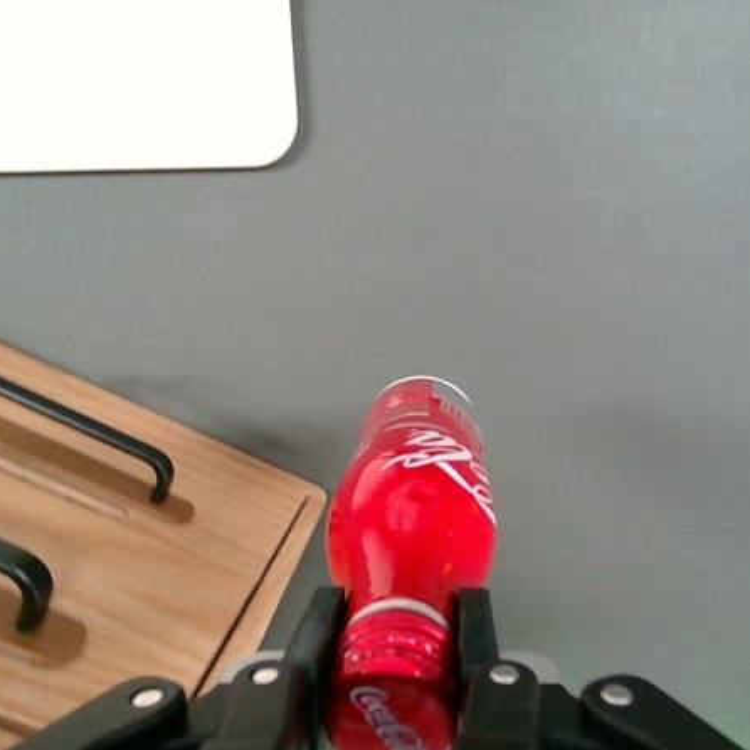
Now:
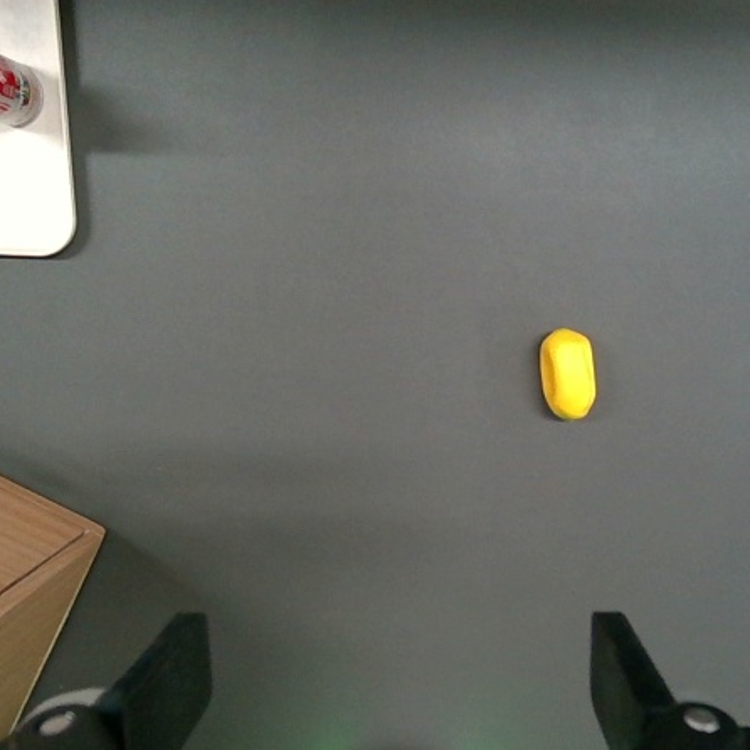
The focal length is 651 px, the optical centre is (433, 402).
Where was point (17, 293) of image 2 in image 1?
[223, 214]
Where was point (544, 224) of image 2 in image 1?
out of view
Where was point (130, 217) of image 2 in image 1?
[359, 113]
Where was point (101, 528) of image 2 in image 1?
[321, 490]
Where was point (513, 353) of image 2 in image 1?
out of view
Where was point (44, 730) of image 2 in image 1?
on the gripper
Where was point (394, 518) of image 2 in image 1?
[660, 463]
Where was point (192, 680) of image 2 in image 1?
on the gripper
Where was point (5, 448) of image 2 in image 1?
[208, 401]
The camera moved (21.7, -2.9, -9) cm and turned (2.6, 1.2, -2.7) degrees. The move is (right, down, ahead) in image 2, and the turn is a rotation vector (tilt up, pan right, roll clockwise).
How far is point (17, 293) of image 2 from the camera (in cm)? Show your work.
In image 1: (223, 214)
Lens distortion: small
Without the rotation = (223, 214) rotated by (-2.6, -1.2, 2.7) degrees = (219, 235)
Disparity in x = 219 - 17 = 202 px
Pixels from centre = 219 - 433 = -214 px
Depth = (focal length * move right - pixels from centre * move ahead) / disparity = (651 * 21.7 - (-214) * (-9)) / 202 = (14126.7 - 1926) / 202 = 12200.7 / 202 = 60.4 cm
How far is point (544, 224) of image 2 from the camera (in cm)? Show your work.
In image 1: out of view, so can't triangulate
Depth by eye: about 58.1 cm
